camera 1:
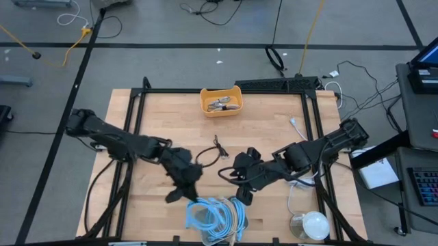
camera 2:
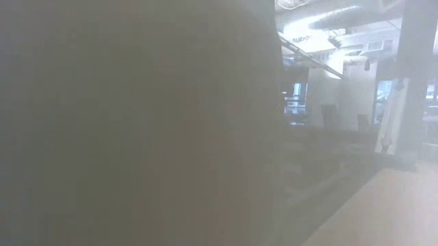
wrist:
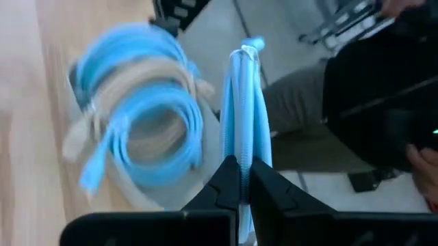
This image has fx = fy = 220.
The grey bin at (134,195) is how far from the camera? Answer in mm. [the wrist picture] 276
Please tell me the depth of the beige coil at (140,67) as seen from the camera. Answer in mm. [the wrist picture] 229
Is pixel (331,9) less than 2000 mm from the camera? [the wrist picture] no
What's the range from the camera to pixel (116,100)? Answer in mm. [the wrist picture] 228
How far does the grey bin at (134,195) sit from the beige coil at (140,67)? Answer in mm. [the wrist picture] 157
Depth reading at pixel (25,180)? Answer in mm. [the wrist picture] 223
